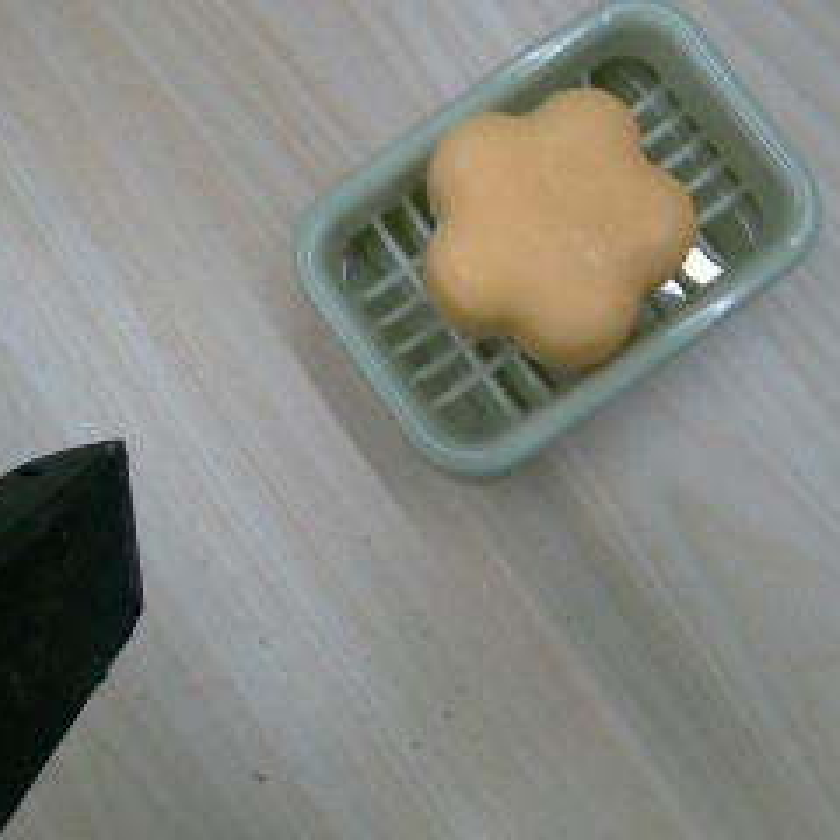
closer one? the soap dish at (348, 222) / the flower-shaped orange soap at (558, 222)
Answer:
the flower-shaped orange soap
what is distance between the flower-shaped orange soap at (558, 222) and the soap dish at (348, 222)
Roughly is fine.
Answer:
2 inches
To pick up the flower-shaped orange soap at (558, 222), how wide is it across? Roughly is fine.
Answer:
2 inches
